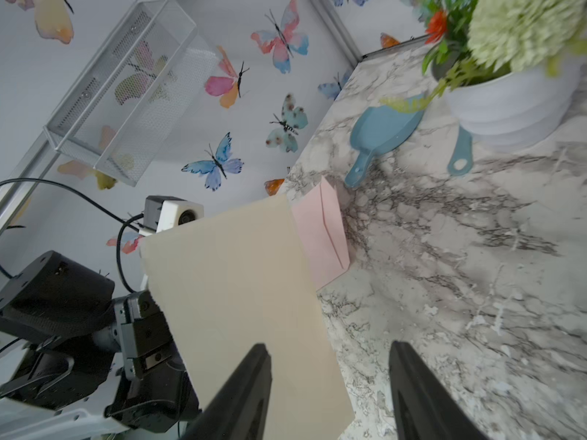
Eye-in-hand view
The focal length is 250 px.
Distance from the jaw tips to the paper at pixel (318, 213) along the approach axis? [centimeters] 37.8
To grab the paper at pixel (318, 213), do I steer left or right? left
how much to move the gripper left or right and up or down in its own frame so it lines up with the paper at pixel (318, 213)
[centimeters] 1.3 left; 12.1 down
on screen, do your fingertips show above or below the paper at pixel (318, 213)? below
